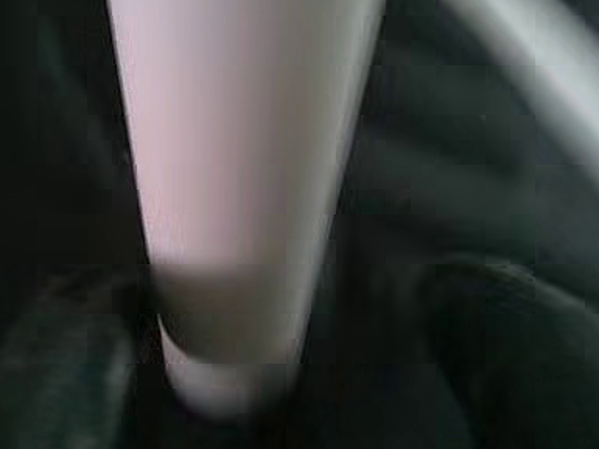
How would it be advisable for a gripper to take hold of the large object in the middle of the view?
Gently, by its two sides.
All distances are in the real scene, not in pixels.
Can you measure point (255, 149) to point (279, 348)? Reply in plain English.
Somewhere around 3.9 cm.
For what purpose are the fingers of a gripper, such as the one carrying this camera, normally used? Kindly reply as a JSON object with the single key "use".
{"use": "grasping and holding objects"}
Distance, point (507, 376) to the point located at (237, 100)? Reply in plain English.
They're about 4.3 cm apart.
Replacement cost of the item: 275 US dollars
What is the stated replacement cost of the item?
275 US dollars
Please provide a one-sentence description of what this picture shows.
A blurry close-up shows a smooth, pale, pinkish-white object that narrows towards a rounded lower end, with dark rounded shapes on either side, a whitish bar at the upper right and a dark background.
